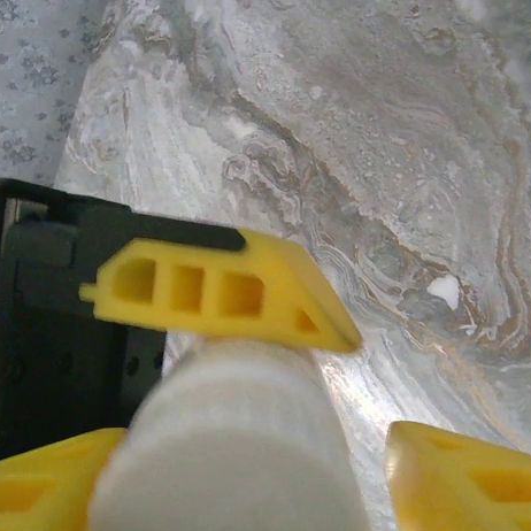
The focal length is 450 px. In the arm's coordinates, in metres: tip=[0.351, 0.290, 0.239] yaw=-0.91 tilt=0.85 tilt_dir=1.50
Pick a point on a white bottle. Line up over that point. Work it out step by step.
White bottle: pixel (231, 462)
Spot straight below the gripper: (501, 356)
Gap right in the picture ≈ 0.020 m (as if seen from straight overhead; perspective puts the point's pixel left of the landing spot)
Gap up in the picture ≈ 0.007 m (as if seen from straight overhead; perspective puts the point's pixel below the landing spot)
Picture right, in the arm's axes = (cos(yaw), sin(yaw)) = (cos(-0.91), sin(-0.91)) = (0.614, -0.790)
Picture up, in the arm's axes = (-sin(yaw), cos(yaw)) = (0.790, 0.614)
Move = gap right · picture right + gap up · picture up = 0.020 · (0.614, -0.790) + 0.007 · (0.790, 0.614) = (0.018, -0.012) m
New position = tip + move = (0.351, 0.290) + (0.018, -0.012) = (0.369, 0.278) m
Distance to move = √(0.018² + (-0.012)²) = 0.022 m
Lined up before the move (within 0.02 m)? 0.022 ≥ 0.02, so no
